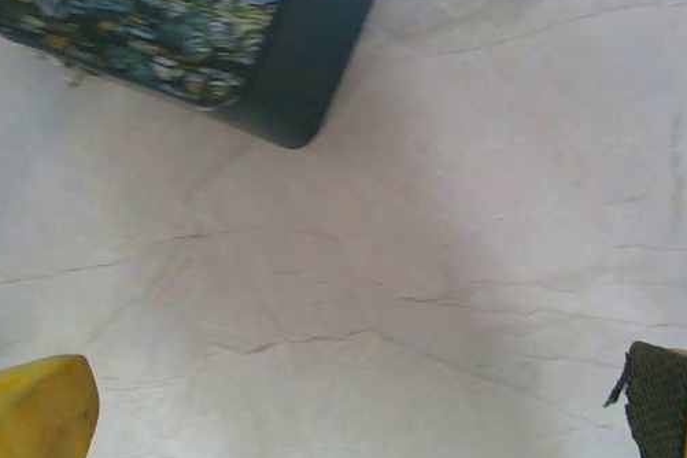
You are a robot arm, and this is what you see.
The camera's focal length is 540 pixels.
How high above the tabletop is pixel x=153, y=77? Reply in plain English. Its height is 7.5 centimeters.
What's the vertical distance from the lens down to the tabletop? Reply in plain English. The camera is at 21.0 centimeters.
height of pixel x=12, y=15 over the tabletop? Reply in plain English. It's 7.5 centimeters up.
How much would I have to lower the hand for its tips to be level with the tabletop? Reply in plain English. The drop is 11.6 centimeters.
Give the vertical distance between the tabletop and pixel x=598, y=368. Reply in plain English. It's 0.0 centimeters up.
